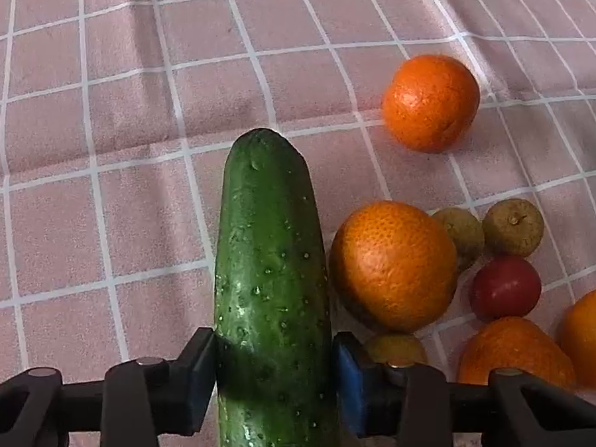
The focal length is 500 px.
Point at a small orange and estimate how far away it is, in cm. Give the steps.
Location: (393, 264)
Opposite edges: (376, 323), (412, 206)
Size in pixels = √((412 − 376)² + (323 − 206)²) = 122 px
Actual size ≈ 3.9 cm
Depth = focal length × actual size / size in pixels = 500 × 3.9 / 122 = 16.0 cm
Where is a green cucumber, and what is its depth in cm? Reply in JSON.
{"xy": [278, 430], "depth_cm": 12.5}
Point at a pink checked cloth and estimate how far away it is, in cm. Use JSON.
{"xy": [10, 70], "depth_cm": 20.1}
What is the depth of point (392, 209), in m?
0.16
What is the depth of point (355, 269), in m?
0.15
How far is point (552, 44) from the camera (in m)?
0.26
